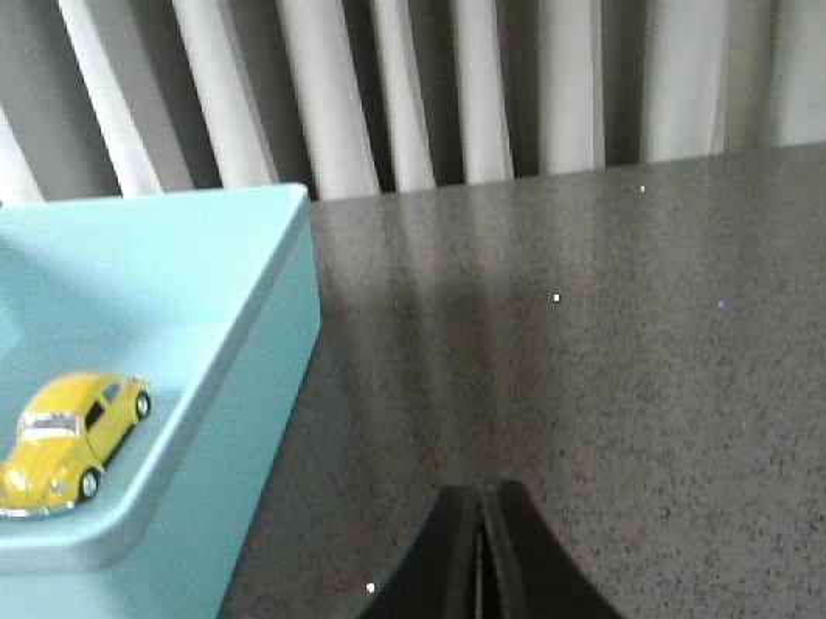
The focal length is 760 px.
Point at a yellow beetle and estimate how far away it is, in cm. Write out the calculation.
Position in the image: (78, 419)
Endpoints: (17, 515), (111, 375)
Size in pixels = √((111 − 17)² + (515 − 375)²) = 169 px
Actual size ≈ 8.6 cm
Depth = focal length × actual size / size in pixels = 760 × 8.6 / 169 = 38.7 cm
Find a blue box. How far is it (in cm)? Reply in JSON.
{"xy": [180, 290], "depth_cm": 53.6}
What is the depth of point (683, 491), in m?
0.375
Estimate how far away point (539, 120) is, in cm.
76.0
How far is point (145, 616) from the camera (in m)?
0.259
